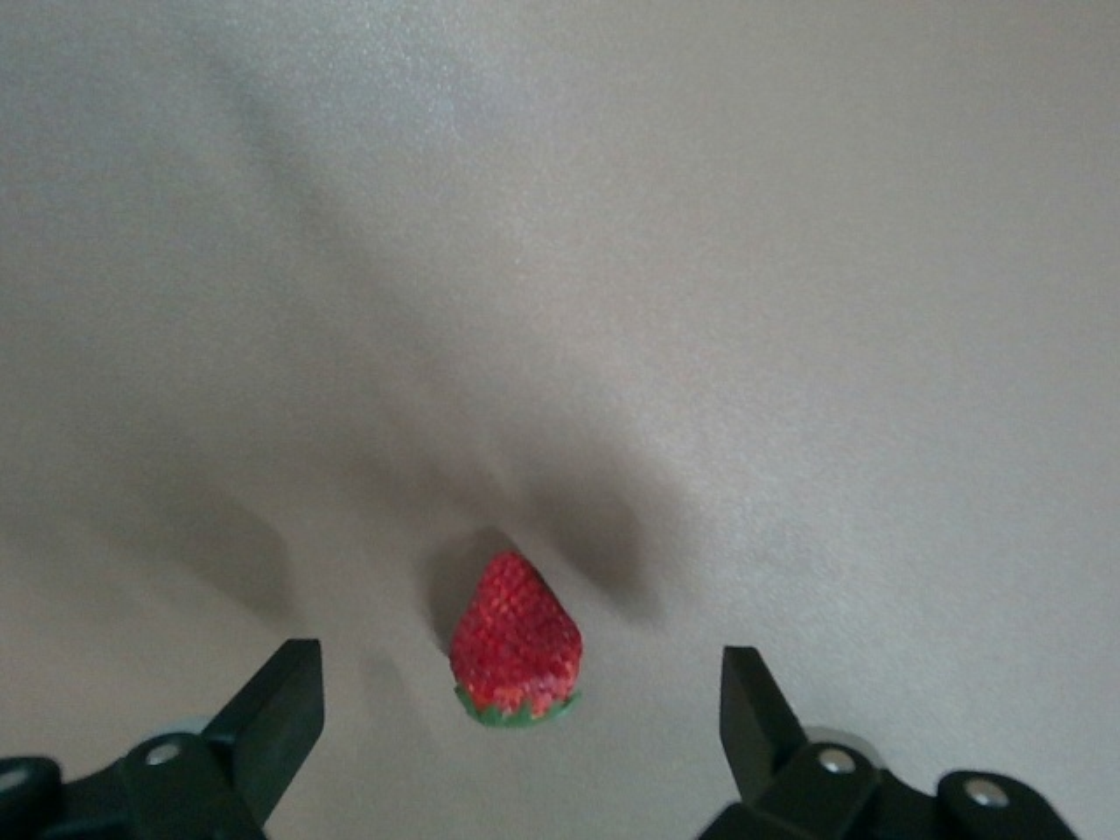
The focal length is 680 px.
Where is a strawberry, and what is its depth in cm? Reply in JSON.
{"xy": [513, 643], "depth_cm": 15.4}
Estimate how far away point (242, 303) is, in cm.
15.3
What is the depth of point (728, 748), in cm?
14.3
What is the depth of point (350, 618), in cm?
16.7
